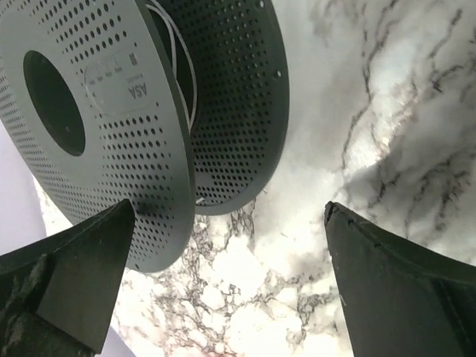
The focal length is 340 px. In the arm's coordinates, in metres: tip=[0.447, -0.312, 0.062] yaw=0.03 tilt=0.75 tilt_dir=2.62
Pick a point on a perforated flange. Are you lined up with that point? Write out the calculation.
Perforated flange: at (66, 55)
Spot straight below the gripper: (228, 210)
Error right in the picture ~ -0.060 m
Error up in the picture ~ 0.064 m
Picture right, in the arm's axes = (cos(yaw), sin(yaw)) = (cos(0.03), sin(0.03)) = (1.000, 0.030)
Picture up, in the arm's axes = (-sin(yaw), cos(yaw)) = (-0.030, 1.000)
Move = error right * picture right + error up * picture up = -0.060 * (1.000, 0.030) + 0.064 * (-0.030, 1.000) = (-0.062, 0.062) m
Target = tip + move = (0.447, -0.312) + (-0.062, 0.062) = (0.385, -0.250) m
Distance to move = sqrt((-0.062)**2 + 0.062**2) = 0.088 m
Lined up (within 0.02 m)? 0.088 >= 0.02, so no
